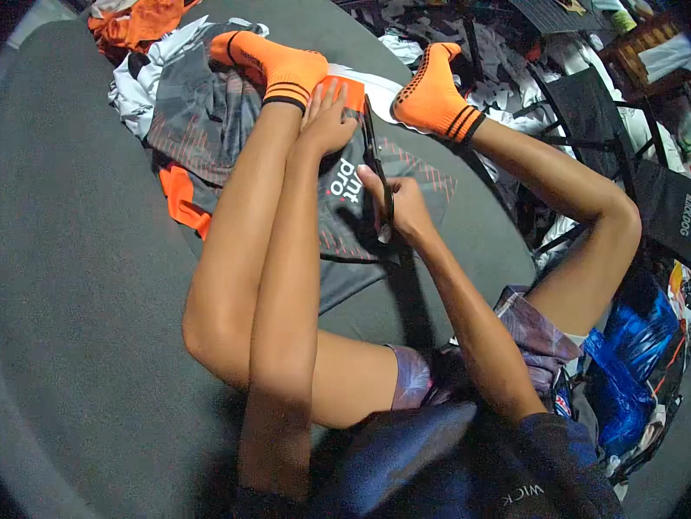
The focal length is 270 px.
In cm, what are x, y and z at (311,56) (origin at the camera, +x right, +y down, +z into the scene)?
(-5.7, -34.3, 34.8)

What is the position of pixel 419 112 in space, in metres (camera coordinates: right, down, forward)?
(0.115, -0.231, 0.360)

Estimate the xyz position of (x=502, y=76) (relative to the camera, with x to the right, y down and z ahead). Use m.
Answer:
(0.636, -0.747, 0.742)

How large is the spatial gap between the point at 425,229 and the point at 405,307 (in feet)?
0.48

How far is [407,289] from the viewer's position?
0.40m

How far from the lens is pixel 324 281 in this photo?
1.320ft

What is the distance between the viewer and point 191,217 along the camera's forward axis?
37.9 cm

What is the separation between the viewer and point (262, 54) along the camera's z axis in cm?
31.7

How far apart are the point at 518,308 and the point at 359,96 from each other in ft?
1.47

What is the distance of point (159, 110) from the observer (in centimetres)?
34.0

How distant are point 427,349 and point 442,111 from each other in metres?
0.39

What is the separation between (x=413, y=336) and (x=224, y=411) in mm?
304

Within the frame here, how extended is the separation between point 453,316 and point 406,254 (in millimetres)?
124

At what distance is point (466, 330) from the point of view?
0.29 m

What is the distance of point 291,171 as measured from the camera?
12.13 inches

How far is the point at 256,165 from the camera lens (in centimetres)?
30.5

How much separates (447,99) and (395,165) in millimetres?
148

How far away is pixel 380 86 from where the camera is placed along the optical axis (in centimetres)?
38.4
